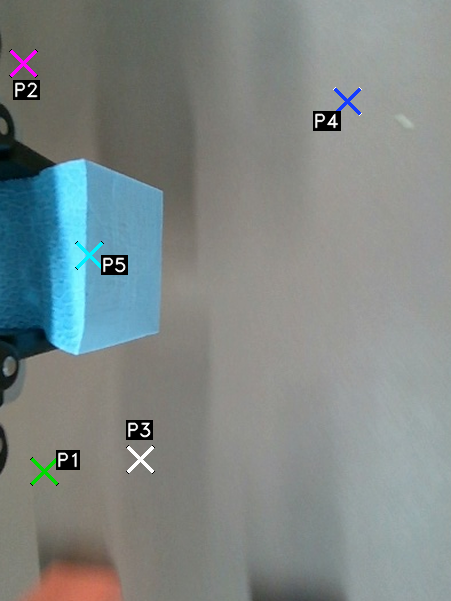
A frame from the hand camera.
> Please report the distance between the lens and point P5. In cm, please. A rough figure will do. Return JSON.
{"answer_cm": 13}
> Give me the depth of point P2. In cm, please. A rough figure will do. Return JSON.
{"answer_cm": 32}
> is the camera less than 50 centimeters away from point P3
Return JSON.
{"answer": true}
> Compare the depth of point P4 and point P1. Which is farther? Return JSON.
{"answer": "point P1"}
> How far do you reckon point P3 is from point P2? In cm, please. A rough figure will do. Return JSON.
{"answer_cm": 30}
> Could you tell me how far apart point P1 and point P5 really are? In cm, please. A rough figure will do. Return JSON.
{"answer_cm": 27}
